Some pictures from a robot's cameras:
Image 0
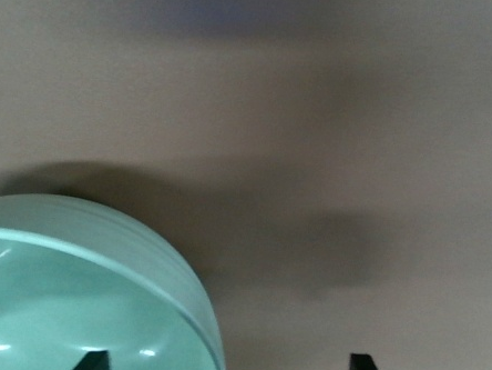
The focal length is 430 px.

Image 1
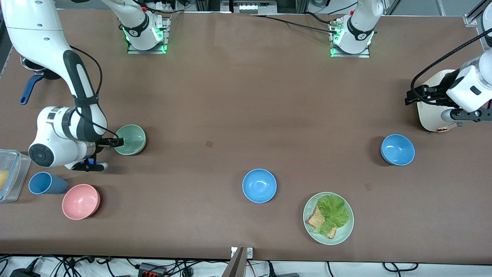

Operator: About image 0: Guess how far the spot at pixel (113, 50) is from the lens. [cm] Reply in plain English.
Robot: The spot at pixel (113, 50) sits about 14.7 cm away.
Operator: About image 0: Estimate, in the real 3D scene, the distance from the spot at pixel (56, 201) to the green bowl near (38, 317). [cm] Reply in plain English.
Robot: 8.4 cm or so.
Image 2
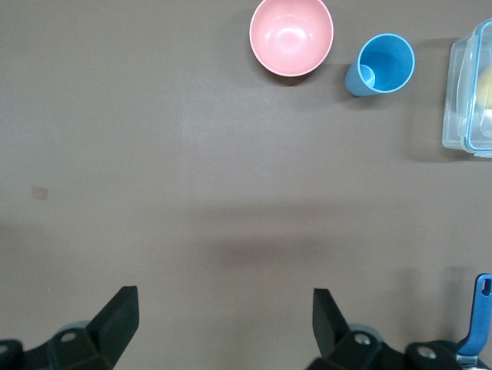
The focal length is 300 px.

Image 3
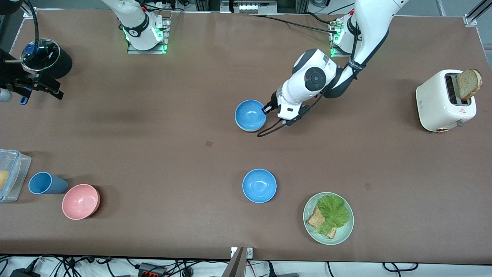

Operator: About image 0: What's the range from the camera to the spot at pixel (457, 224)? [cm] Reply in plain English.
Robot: 17.8 cm or so.
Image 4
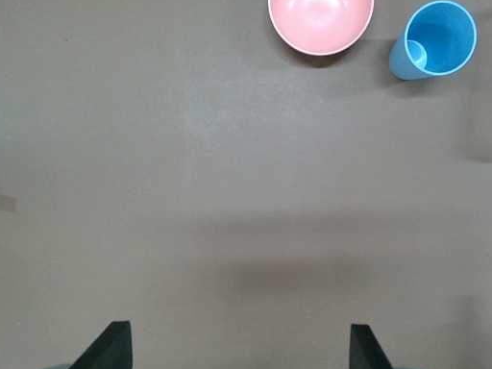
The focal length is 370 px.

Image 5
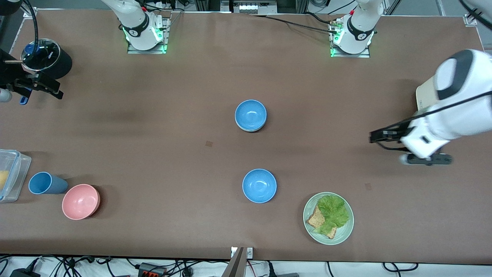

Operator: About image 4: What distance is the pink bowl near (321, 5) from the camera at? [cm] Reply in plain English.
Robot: It's about 51.5 cm away.
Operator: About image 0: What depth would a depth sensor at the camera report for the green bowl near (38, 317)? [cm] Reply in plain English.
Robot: The depth is 19.8 cm.
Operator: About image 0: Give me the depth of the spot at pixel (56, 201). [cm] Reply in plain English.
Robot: It's roughly 14.4 cm from the lens.
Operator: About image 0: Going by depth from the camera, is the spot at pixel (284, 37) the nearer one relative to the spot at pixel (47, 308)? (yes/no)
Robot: Yes
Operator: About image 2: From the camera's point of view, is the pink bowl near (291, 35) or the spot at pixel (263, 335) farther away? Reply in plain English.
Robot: My answer is the spot at pixel (263, 335).
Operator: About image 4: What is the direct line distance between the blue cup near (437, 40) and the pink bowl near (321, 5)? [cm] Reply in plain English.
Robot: roughly 16.3 cm
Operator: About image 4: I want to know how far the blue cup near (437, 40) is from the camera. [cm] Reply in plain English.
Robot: That's 48.5 cm.
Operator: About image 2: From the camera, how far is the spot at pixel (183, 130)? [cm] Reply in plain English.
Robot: Somewhere near 54.9 cm.
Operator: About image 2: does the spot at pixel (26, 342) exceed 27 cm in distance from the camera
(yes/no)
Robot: Yes
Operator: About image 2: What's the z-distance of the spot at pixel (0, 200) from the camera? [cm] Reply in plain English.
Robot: Roughly 56.8 cm from the viewpoint.
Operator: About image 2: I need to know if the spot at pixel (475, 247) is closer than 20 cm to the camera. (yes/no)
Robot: No
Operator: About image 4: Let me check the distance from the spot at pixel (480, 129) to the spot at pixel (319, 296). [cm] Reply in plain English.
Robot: Close to 34.5 cm.
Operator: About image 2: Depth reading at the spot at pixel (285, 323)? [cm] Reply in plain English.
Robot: About 59.1 cm.
